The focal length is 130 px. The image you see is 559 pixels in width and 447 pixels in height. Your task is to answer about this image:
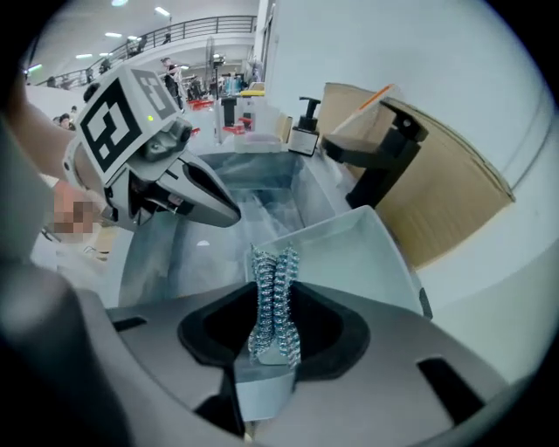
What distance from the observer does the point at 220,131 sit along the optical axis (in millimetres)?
976

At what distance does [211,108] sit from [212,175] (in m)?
1.240

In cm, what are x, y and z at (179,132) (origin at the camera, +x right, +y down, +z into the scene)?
(-9.8, -8.8, 9.8)

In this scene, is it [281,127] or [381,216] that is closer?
[381,216]

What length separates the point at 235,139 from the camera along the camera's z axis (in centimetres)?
28.8

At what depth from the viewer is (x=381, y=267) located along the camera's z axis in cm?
14.1

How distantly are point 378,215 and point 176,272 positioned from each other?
436mm

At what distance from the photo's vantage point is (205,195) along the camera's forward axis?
0.428 feet

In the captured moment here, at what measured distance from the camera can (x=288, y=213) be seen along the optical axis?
37.8 cm

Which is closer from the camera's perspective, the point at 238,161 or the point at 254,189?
the point at 238,161

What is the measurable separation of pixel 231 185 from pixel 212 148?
119 millimetres

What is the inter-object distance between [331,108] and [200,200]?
51.9 centimetres

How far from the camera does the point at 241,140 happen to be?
28.6 centimetres

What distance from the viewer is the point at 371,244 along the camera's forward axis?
15.7 centimetres

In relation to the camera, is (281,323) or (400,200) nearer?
(281,323)

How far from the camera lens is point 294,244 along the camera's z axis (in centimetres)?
20.1

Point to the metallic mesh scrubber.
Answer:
(272, 298)

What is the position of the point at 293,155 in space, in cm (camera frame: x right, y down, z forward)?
(4.3, -17.8, 33.9)
